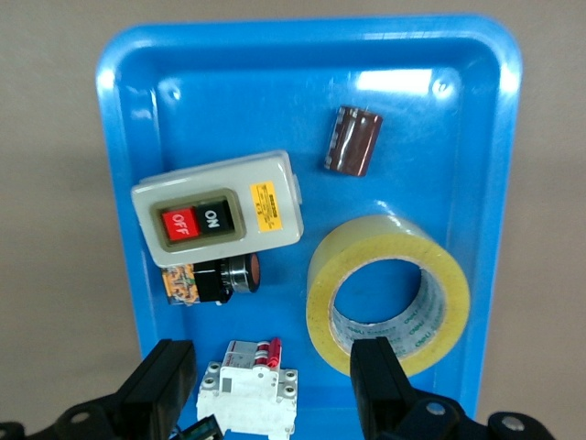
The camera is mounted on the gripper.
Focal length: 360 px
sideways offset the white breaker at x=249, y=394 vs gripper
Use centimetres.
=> 2.6 cm to the left
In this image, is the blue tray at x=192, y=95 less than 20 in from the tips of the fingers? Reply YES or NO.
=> YES
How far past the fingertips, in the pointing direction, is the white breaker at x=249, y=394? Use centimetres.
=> 10.1 cm
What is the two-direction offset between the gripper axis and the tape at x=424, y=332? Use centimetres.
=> 10.2 cm to the right and 2.3 cm down
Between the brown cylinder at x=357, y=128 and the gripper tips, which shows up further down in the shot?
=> the gripper tips
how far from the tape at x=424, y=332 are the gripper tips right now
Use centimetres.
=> 13.6 cm
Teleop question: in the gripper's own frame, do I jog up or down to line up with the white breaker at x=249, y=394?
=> down
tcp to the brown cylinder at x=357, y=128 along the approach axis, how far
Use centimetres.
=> 7.2 cm
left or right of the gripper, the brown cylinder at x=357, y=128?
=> right
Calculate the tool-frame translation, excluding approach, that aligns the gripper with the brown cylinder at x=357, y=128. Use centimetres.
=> 4.9 cm to the right and 11.7 cm up
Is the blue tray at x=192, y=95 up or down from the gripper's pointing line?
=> up
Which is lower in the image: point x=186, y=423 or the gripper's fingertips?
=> point x=186, y=423
